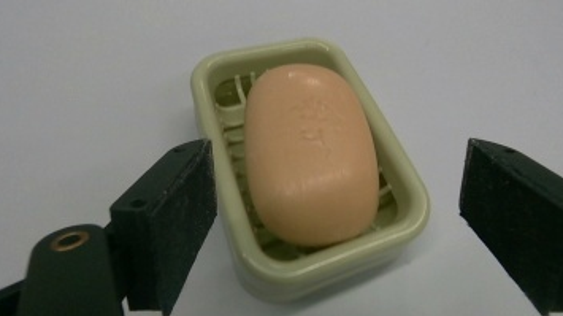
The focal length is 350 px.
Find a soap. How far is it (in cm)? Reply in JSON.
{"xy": [311, 154], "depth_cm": 13.6}
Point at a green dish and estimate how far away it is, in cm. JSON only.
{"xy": [237, 78], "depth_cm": 18.7}
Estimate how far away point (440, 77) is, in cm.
23.5
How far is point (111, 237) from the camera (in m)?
0.067
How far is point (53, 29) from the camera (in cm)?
22.1
